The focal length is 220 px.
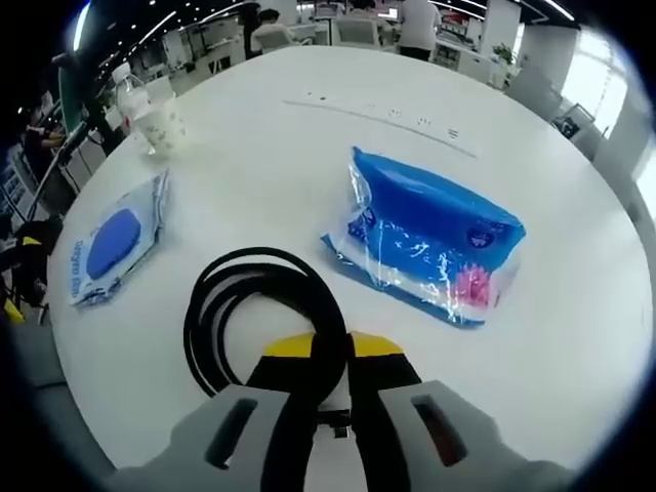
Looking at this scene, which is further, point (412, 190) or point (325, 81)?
point (325, 81)

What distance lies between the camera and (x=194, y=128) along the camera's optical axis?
0.27m

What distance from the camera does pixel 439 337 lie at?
117 millimetres

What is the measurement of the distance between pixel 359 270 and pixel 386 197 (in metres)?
0.05

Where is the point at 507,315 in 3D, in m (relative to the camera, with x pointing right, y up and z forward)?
(0.135, -0.055, 0.118)

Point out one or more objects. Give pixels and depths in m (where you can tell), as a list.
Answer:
- coiled black cable (256, 318)
- white paper cup (162, 128): 0.191 m
- clear plastic bottle (128, 92)
- round white desk (308, 154): 0.208 m
- dark blue oval lid (113, 241)
- shiny blue plastic pack (432, 246): 0.141 m

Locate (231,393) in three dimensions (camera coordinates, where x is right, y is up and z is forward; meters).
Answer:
(-0.034, -0.051, 0.055)

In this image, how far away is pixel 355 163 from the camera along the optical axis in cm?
13.3

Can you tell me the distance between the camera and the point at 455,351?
11.1 centimetres

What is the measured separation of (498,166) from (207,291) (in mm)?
339

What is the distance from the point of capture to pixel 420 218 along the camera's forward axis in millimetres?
136

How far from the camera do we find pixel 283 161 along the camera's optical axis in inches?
8.01

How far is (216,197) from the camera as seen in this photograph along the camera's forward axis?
18.3cm

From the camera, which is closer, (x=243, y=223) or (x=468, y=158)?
(x=243, y=223)

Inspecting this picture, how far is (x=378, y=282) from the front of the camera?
5.40 inches

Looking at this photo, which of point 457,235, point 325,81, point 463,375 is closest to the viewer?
point 463,375

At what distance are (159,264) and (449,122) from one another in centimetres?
40.1

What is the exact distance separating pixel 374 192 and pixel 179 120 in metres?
0.29
